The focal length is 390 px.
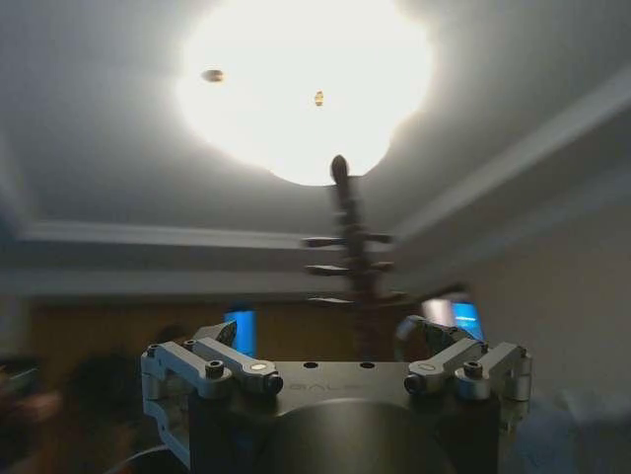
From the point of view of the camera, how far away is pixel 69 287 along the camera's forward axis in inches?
121.53

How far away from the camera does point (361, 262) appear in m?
0.953
